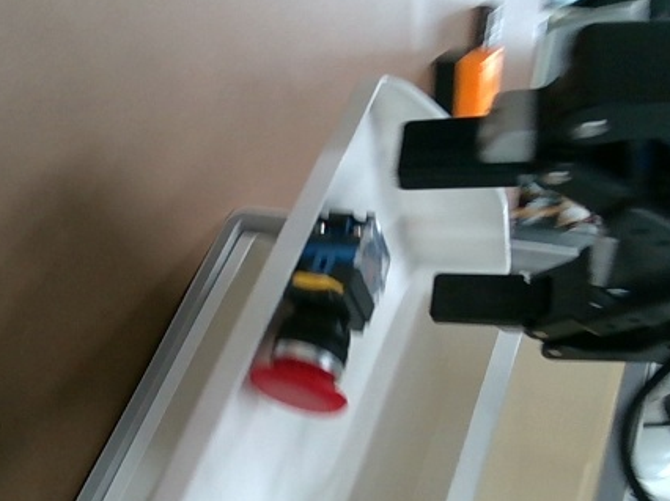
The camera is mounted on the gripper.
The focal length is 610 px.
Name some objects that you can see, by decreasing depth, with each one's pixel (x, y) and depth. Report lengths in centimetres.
1. orange and black object: [466, 80]; 74.2 cm
2. orange and black object: [335, 285]; 25.3 cm
3. red emergency stop button: [299, 385]; 24.7 cm

